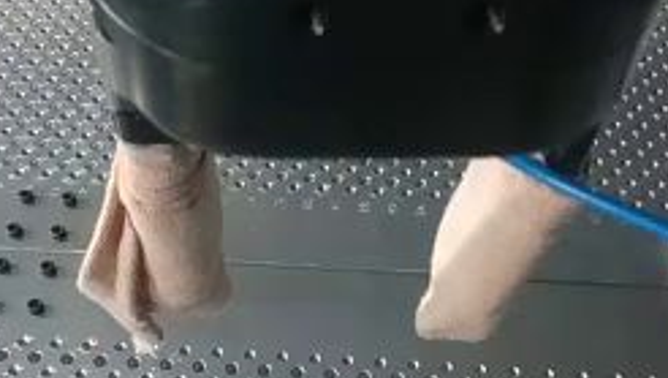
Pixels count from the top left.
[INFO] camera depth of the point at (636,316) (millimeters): 531
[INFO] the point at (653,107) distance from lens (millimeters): 664
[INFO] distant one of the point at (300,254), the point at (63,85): point at (63,85)
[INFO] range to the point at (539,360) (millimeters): 506
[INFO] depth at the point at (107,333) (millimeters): 500
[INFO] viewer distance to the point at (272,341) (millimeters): 504
